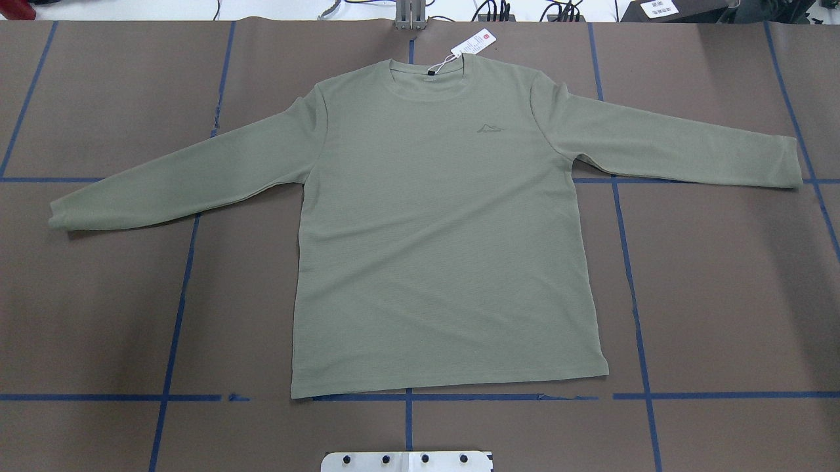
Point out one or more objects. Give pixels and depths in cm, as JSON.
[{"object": "green long-sleeve shirt", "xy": [441, 247], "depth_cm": 85.2}, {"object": "red cylindrical bottle", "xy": [11, 9], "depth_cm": 112.2}, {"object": "white paper hang tag", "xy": [481, 40], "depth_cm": 102.3}]
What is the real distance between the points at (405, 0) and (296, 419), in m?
0.835
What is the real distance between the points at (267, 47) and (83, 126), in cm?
40.6
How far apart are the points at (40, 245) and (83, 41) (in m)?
0.487
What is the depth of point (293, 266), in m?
0.833
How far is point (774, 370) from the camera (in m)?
0.784
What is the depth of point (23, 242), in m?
0.837
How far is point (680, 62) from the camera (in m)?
1.011
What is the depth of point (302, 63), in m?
0.993
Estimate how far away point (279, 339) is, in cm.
79.1
